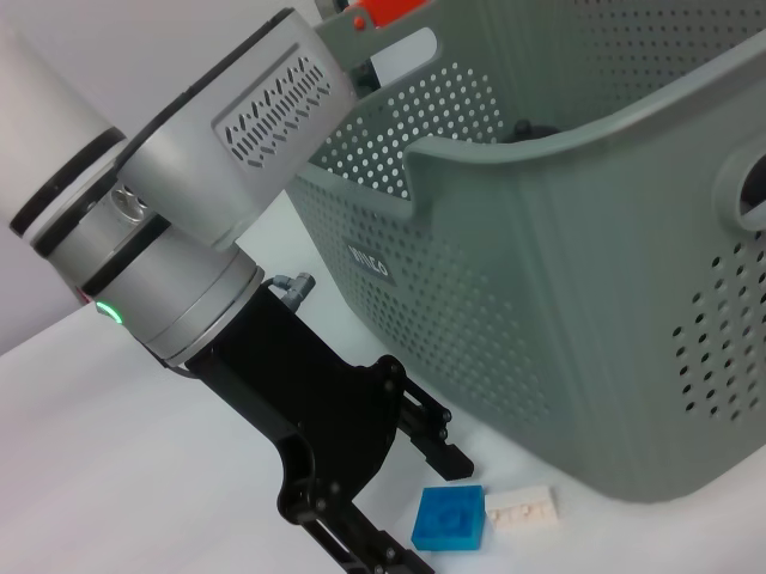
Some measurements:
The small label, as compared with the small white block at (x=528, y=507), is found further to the left in the image.
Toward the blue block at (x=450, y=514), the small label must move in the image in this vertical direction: down.
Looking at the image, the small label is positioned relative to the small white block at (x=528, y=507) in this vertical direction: up.
